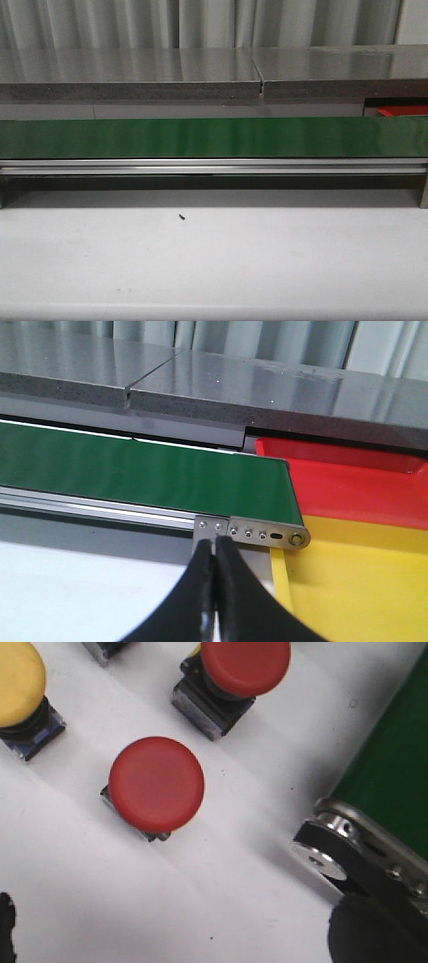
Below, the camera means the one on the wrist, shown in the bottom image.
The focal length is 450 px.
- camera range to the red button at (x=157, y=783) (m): 0.18
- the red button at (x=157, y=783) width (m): 0.04
